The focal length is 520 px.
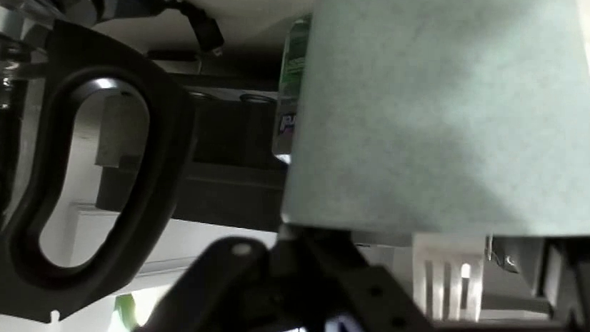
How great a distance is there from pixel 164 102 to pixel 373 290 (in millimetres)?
153

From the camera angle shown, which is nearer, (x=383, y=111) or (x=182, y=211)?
(x=383, y=111)

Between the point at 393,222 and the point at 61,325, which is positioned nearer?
the point at 393,222

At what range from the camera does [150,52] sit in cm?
51.3

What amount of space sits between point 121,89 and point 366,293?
16.7 cm

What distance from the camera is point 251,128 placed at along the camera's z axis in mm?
421

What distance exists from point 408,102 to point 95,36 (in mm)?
157

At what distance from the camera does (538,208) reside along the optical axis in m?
0.109

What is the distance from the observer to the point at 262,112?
424 mm

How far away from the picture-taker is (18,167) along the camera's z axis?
22.1 centimetres

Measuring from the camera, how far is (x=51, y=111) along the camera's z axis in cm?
22.1

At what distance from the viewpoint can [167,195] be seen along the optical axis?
0.747 ft

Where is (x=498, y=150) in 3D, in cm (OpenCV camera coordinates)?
(4.4, -0.3, 11.2)

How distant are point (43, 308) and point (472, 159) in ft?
0.600

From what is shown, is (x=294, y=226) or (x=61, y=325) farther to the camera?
(x=61, y=325)

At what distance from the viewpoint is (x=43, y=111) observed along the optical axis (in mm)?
221

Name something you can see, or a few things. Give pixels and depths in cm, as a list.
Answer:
- cup wall (447, 77): 11.6 cm

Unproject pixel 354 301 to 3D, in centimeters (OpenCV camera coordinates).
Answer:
(1.1, 2.4, 9.3)
